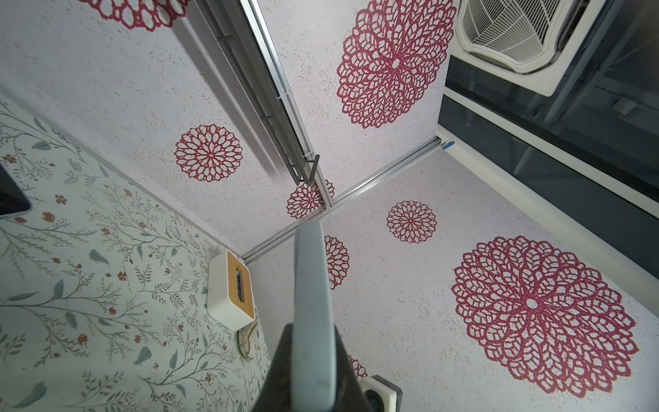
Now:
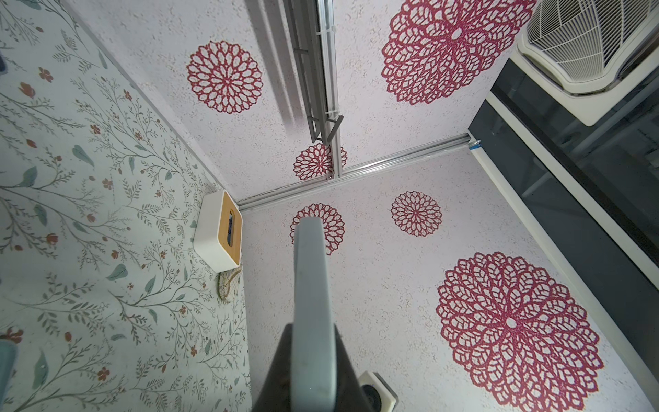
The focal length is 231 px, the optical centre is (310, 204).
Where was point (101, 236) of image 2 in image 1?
[123, 325]
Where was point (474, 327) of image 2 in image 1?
[497, 318]
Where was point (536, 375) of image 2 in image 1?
[574, 351]
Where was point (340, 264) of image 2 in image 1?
[353, 290]
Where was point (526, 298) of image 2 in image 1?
[538, 274]
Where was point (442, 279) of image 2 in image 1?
[453, 278]
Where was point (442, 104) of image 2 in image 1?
[404, 119]
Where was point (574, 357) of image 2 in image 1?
[604, 322]
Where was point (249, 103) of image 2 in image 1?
[234, 167]
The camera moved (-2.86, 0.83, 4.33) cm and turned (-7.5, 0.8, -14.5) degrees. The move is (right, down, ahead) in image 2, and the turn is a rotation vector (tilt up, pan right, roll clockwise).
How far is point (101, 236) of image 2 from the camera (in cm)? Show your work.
Match in image 1: (123, 325)
Lens distortion: small, but non-square pixels can throw off triangulation
Depth: about 32.0 cm
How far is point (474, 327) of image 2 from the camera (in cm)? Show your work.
Match in image 1: (497, 318)
Lens distortion: small, but non-square pixels can throw off triangulation
Depth: about 66.2 cm
